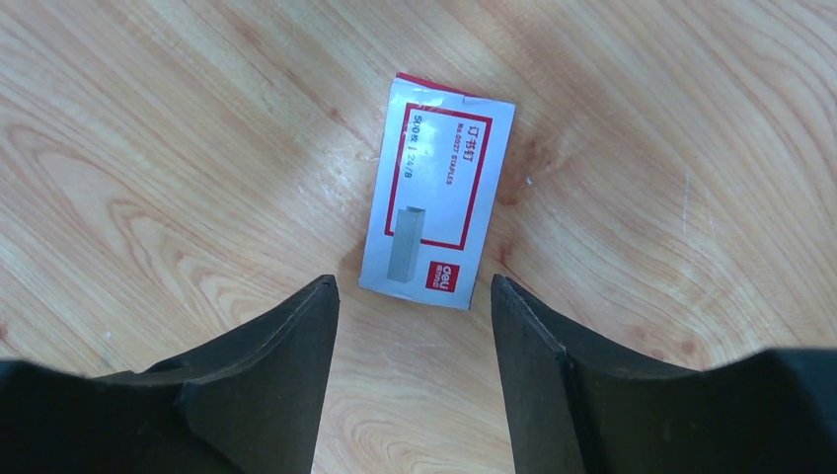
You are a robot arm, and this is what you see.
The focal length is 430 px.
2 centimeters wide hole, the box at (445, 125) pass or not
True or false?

false

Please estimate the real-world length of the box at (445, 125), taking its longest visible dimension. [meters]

about 0.070 meters

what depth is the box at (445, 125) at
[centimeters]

about 13.1 centimeters

